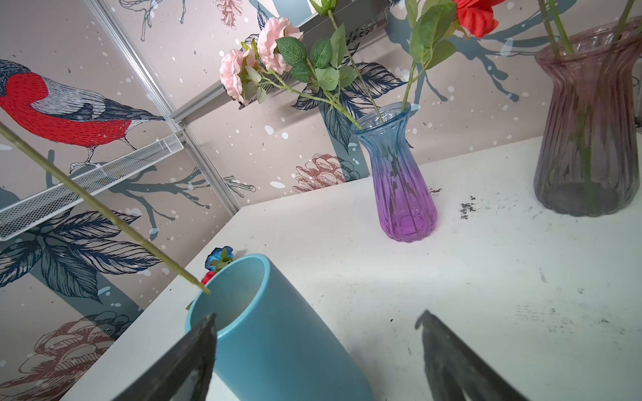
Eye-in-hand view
Which way, left or right, should the view swing so the shot moves off the light-blue vase near (282, 357) and onto the purple vase near (406, 209)?
=> right
Which side of the photo, bottom or top, should a crop start from so that the red rose near (475, 14) disappears before the light-blue vase near (282, 357)?
=> top
A scan reads the image's pixels row by row starting from the top. Which does it reach first, the light-blue vase near (282, 357) or the purple vase near (406, 209)?
=> the purple vase
Which side of the red rose near (475, 14) would you tap to send it toward the middle of the picture, left or right?
=> right
If I want a cropped picture showing the light-blue vase near (282, 357) without the purple vase near (406, 209), should I cut from the left or right side?
=> right
